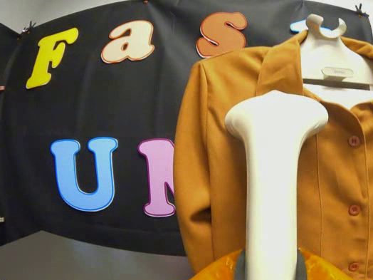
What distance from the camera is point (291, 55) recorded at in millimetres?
259

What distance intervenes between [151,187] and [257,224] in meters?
0.753

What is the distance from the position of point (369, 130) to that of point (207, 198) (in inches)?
8.88

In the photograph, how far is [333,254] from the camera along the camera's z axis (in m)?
0.207

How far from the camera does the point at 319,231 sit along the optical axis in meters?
0.221

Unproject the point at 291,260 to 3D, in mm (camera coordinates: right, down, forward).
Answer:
(49, 72, 97)

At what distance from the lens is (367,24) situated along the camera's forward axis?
2.707 feet

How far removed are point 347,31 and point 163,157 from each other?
42.58 inches

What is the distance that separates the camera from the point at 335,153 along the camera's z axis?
234 mm

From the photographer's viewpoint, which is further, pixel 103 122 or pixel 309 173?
pixel 103 122

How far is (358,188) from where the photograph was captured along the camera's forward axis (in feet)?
0.706

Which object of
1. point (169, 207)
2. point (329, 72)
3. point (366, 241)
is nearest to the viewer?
point (366, 241)

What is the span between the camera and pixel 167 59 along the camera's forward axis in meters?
0.878

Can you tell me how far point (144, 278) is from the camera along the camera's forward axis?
12.84 inches

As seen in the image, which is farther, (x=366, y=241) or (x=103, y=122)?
(x=103, y=122)

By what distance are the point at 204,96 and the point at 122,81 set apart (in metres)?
0.682

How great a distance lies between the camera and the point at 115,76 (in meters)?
0.888

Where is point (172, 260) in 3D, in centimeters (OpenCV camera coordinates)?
(-4.6, 25.7, 39.3)

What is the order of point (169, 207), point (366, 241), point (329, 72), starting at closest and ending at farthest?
point (366, 241) < point (329, 72) < point (169, 207)

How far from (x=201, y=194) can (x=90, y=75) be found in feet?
2.821

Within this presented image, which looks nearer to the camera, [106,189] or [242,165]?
[242,165]

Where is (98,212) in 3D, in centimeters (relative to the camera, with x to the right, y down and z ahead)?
(-37.6, 30.7, 84.3)

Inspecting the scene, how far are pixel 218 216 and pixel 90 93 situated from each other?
0.834 metres
